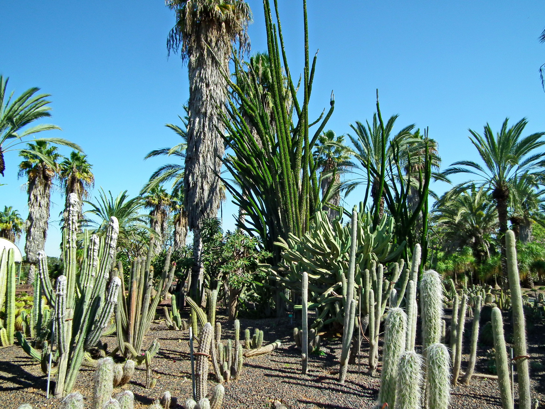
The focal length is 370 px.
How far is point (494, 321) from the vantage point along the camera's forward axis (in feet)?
9.50

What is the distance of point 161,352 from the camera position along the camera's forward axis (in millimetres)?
5430

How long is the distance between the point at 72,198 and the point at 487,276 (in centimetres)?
2143

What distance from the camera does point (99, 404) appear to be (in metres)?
2.92

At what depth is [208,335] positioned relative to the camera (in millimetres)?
3764

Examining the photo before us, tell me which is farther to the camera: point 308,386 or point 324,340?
point 324,340

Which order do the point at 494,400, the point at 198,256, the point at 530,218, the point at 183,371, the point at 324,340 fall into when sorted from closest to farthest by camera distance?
the point at 494,400 → the point at 183,371 → the point at 324,340 → the point at 198,256 → the point at 530,218

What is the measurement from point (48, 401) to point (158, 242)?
15862 mm

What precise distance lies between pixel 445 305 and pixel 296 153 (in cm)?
536

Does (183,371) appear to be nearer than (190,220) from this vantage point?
Yes

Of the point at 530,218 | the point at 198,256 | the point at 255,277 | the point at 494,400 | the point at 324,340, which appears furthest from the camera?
the point at 530,218

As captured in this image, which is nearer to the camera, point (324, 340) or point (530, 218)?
point (324, 340)

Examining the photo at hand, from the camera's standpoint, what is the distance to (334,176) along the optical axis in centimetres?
938

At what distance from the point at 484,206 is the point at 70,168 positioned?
77.6ft

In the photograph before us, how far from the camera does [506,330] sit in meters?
6.67

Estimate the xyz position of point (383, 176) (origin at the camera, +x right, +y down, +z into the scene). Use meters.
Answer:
(1.90, -0.48, 6.40)

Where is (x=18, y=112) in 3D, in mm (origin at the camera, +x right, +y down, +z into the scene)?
(-9431, -3410, 13828)

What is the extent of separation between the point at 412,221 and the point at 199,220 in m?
6.22

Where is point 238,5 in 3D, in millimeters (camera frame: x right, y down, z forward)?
(-1146, -6597, 12398)

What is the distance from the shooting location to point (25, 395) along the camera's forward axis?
3.89m

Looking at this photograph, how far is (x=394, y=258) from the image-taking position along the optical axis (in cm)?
595

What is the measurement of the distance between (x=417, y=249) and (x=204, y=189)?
310 inches

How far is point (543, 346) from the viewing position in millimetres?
5855
